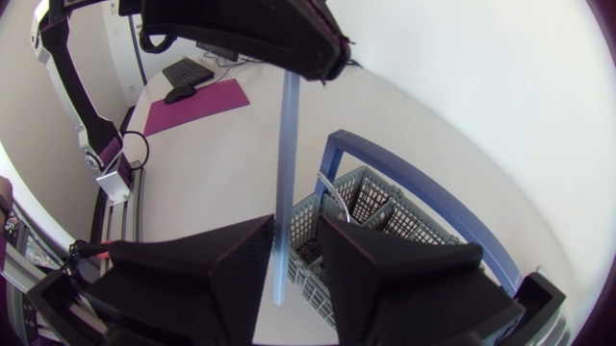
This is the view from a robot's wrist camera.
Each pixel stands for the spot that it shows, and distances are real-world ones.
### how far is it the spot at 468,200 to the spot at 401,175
approx. 39.9 centimetres

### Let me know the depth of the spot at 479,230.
approx. 10.2 centimetres

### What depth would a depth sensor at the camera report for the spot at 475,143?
approx. 52.6 centimetres

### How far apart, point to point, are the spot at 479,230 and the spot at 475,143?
approx. 62.1 centimetres

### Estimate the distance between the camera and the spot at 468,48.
approx. 44.1 centimetres

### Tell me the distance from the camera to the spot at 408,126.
approx. 57.4 centimetres

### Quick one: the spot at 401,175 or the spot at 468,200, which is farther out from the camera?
the spot at 468,200

